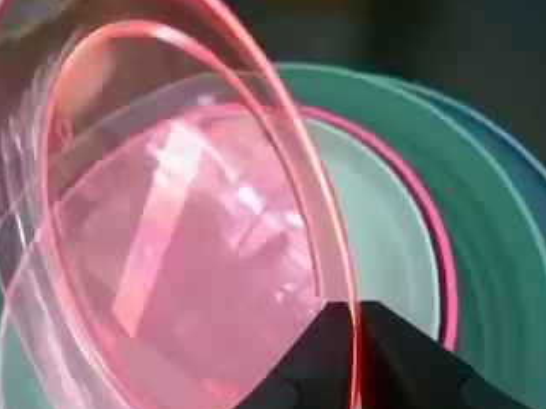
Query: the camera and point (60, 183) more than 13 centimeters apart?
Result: Yes.
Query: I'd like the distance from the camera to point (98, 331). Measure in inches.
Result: 6.6 inches.
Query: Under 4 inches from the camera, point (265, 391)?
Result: Yes.
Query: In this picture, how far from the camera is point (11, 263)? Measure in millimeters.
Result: 184 millimeters.
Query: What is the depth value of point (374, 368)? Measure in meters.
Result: 0.084 meters.
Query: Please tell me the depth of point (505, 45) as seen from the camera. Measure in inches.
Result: 11.1 inches.
